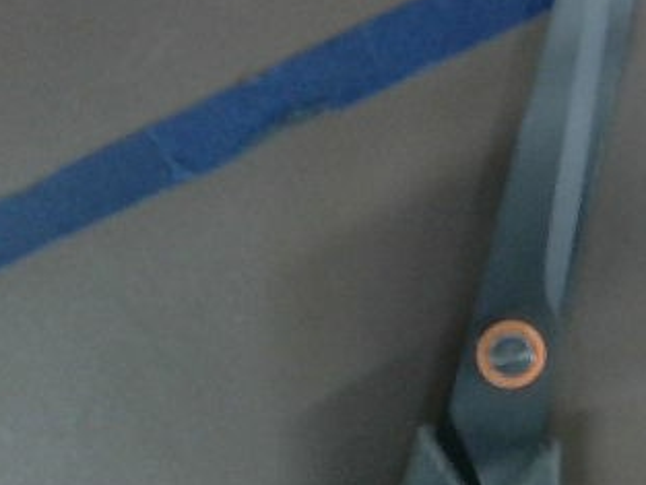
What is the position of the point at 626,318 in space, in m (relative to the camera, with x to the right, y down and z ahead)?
(0.052, 0.013, 0.159)

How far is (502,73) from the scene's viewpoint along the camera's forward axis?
155 mm

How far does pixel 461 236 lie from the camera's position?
0.525 feet

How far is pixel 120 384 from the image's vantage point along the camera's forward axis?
17.1 centimetres

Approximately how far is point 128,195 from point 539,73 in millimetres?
71

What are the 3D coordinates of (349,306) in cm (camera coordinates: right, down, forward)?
(0.5, 1.1, 16.3)

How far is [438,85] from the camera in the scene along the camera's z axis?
0.156m

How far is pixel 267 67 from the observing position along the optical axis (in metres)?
0.158

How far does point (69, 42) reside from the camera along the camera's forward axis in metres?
0.161

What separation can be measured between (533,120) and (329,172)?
0.034 metres

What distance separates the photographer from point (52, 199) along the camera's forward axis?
16.8 cm

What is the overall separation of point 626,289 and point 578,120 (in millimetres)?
30

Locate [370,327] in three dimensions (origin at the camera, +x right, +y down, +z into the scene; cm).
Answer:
(0.8, 1.5, 16.4)

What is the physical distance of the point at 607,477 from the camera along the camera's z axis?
16.3 cm

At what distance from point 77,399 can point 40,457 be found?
1.3 cm

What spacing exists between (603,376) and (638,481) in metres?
0.020

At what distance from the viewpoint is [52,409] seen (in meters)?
0.173

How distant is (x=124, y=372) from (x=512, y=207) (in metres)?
0.073
